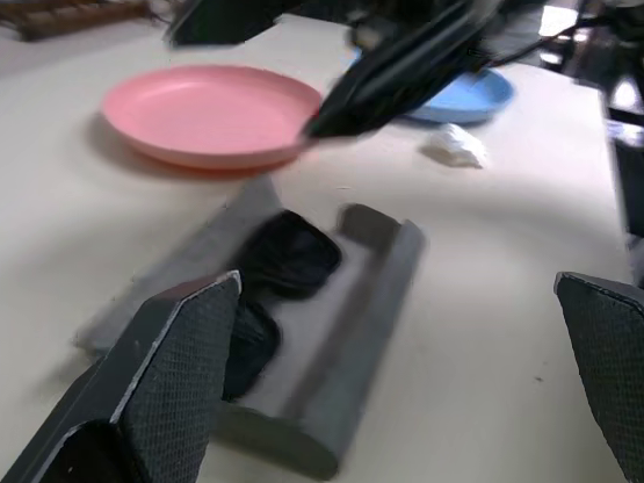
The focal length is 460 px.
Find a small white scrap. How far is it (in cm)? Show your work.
Position in the image: (455, 144)
Edge pixels: (431, 136), (488, 164)
Span in pixels = sqrt((488 - 431)**2 + (164 - 136)**2) = 64 px
Actual span ~ 5.9 cm
Distance from the camera = focal length * actual span / span in pixels = 460 * 5.9 / 64 = 42.4 cm
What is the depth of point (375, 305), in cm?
21.4
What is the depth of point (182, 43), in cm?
17.2
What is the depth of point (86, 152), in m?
0.35
